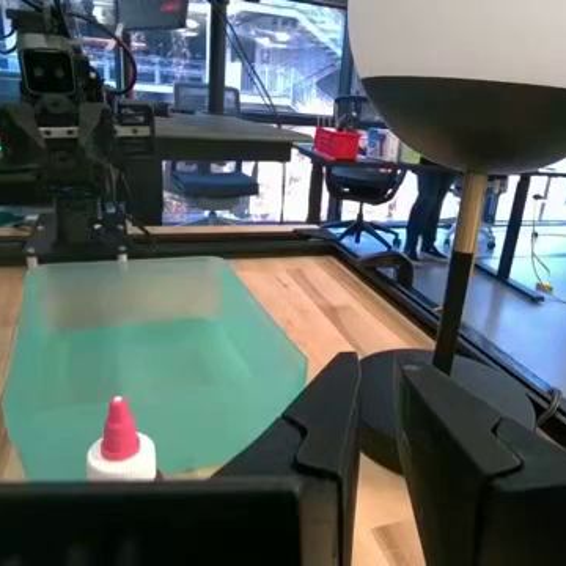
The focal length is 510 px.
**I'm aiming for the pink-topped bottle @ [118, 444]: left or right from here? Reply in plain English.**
Relative to the gripper, the pink-topped bottle @ [118, 444] is on the left.

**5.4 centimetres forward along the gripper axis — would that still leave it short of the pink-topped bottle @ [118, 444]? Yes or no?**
Yes

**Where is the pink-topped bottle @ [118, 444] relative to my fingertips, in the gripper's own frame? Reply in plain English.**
The TCP reaches the pink-topped bottle @ [118, 444] after a tool-frame translation of 9.8 centimetres left, 7.8 centimetres down and 7.6 centimetres forward.

